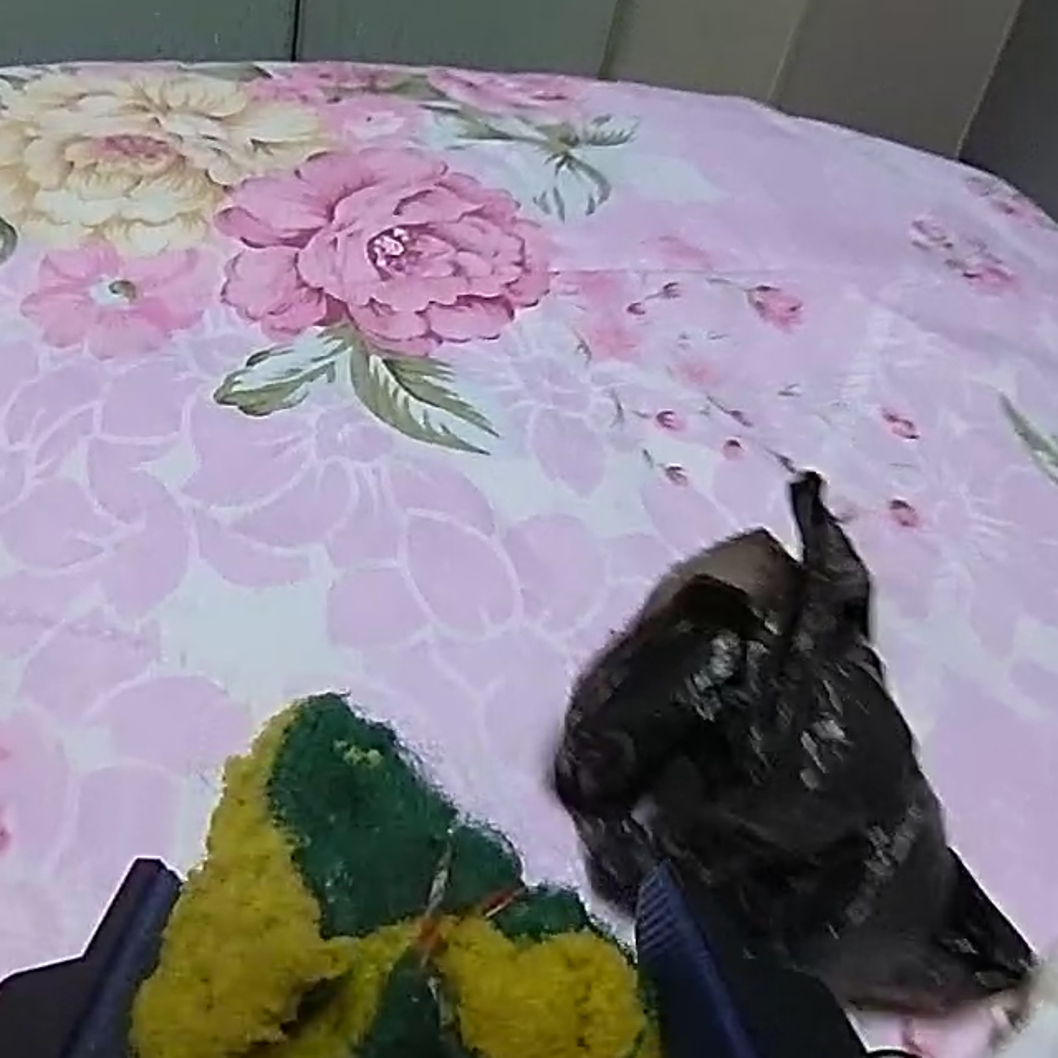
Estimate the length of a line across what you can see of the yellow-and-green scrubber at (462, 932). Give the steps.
True size ≈ 4.5 cm
Edges: (183, 890), (628, 958)
Size in the image = sqrt((628 - 183)^2 + (958 - 890)^2) = 450 px
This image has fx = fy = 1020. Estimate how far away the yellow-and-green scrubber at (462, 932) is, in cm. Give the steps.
Depth = focal length * true size / size in the image = 1020 * 4.5 / 450 = 10.2 cm
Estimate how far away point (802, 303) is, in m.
0.246
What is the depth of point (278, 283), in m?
0.218
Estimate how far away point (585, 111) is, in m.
0.296
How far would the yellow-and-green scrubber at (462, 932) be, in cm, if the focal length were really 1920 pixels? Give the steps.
Depth = focal length * true size / size in the image = 1920 * 4.5 / 450 = 19.2 cm
